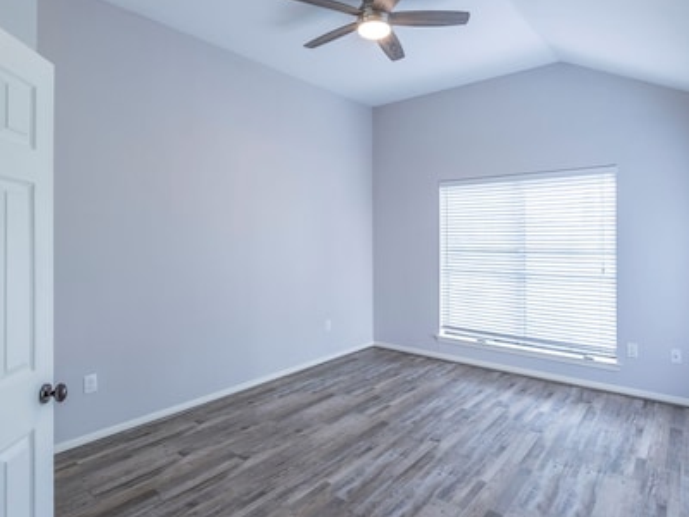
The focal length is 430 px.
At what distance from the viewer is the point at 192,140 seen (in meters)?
3.56

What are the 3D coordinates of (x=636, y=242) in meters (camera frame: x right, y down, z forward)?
(2.56, -0.15, 3.57)

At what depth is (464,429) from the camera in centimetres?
315

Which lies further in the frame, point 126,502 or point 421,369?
point 421,369

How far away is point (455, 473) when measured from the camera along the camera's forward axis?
2.60 meters

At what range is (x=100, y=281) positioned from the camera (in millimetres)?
3115

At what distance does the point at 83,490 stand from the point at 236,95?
3.07 meters

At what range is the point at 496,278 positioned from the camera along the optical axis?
449 cm

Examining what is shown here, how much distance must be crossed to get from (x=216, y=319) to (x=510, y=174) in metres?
3.17

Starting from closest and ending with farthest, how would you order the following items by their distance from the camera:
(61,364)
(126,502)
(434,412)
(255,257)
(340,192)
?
(126,502) → (61,364) → (434,412) → (255,257) → (340,192)

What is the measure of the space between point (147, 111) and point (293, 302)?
219 centimetres

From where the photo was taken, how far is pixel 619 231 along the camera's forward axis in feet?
12.0

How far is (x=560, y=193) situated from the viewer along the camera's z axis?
3.99 metres

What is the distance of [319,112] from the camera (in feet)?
15.3

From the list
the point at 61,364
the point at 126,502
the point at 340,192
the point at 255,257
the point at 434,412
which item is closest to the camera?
the point at 126,502

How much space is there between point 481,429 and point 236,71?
3.60 meters

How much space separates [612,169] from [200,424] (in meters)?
4.02

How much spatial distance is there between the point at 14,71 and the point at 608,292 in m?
4.27

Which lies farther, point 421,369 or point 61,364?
point 421,369

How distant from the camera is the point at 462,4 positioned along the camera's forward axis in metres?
2.87

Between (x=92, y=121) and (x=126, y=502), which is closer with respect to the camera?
(x=126, y=502)

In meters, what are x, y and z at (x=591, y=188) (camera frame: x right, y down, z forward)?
(2.30, -0.65, 3.79)

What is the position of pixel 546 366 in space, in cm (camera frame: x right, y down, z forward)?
(200, 105, 414)
